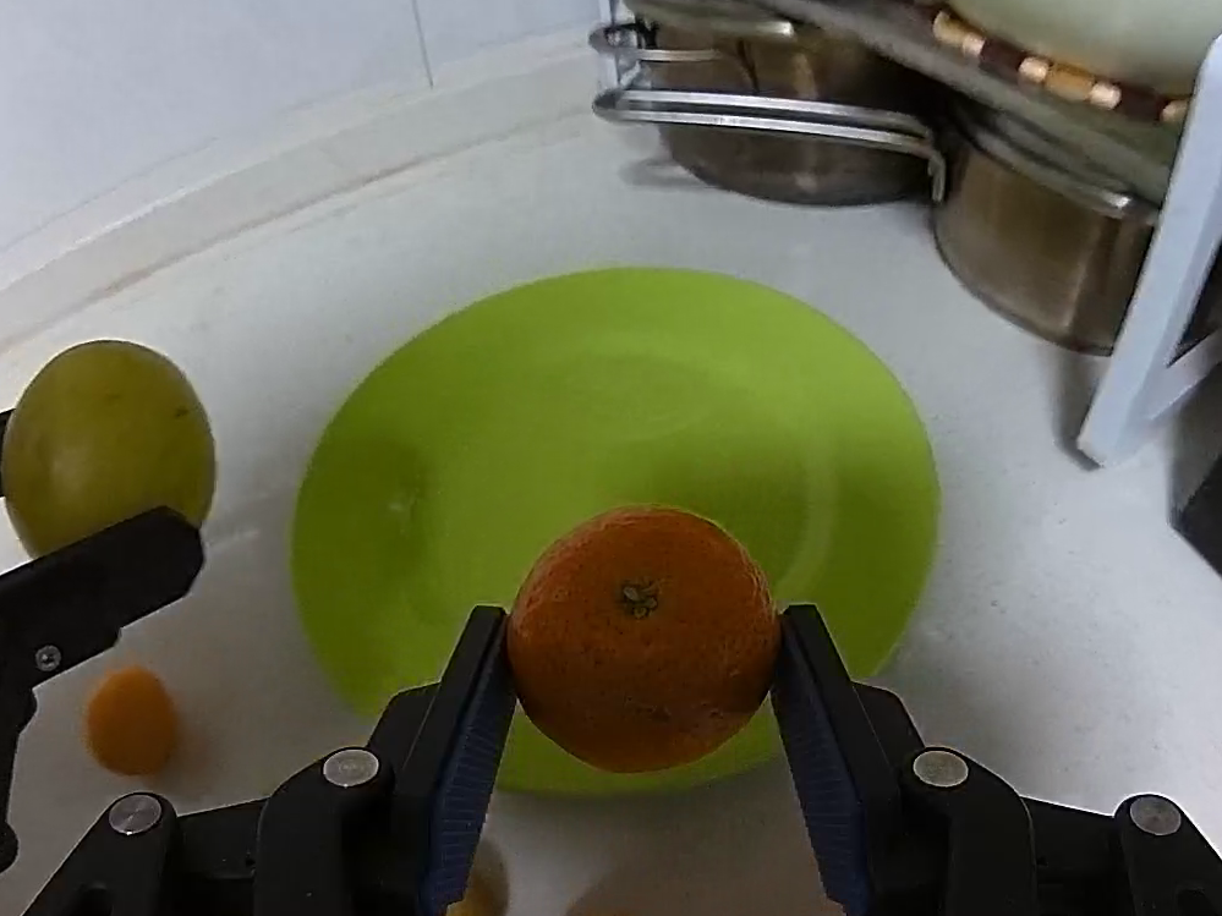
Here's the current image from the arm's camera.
* **the yellowish fruit seen at 105,438 distance from viewpoint:** 11 cm
* **farther of the green plate and the orange seen at 642,642:** the green plate
* **the orange seen at 642,642 width (real):** 4 cm
